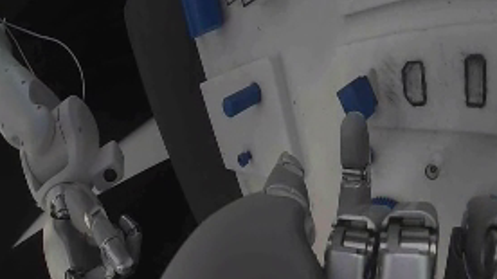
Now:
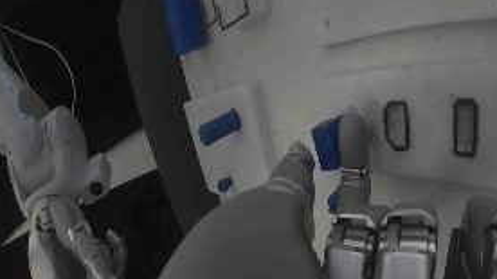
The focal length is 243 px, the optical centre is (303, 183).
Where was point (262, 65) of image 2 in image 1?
[282, 39]
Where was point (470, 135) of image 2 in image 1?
[480, 88]
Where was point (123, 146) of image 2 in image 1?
[134, 137]
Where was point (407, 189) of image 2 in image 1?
[425, 144]
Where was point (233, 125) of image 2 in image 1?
[253, 98]
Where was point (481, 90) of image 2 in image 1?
[488, 46]
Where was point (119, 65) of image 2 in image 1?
[124, 60]
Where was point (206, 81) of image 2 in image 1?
[223, 60]
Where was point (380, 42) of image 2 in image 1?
[397, 9]
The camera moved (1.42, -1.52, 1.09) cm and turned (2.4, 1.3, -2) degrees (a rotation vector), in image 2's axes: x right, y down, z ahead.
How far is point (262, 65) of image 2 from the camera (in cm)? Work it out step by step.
In image 1: (282, 39)
Lens distortion: too large to triangulate
Estimated depth ≈ 18.5 cm
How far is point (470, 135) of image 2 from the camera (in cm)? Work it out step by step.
In image 1: (480, 88)
Lens distortion: too large to triangulate
Estimated depth ≈ 9.9 cm
